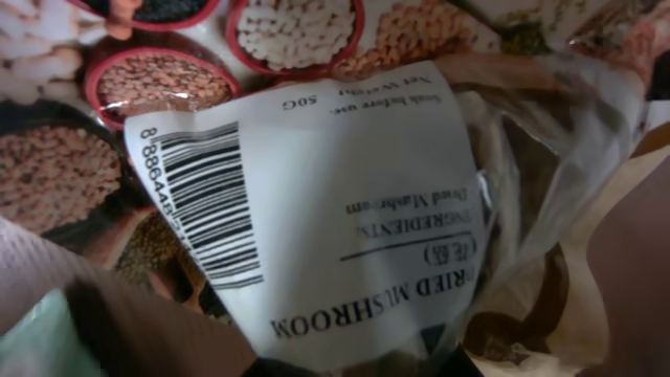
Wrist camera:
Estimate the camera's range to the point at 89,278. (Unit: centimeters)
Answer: ~16.6cm.
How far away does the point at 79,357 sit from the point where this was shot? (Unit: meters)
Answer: ~0.157m.
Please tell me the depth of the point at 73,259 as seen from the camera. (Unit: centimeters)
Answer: ~16.2cm.
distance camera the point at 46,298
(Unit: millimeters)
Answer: ~154mm.
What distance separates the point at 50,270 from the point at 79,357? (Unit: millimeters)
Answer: ~43mm.
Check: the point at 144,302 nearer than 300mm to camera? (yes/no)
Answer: Yes.
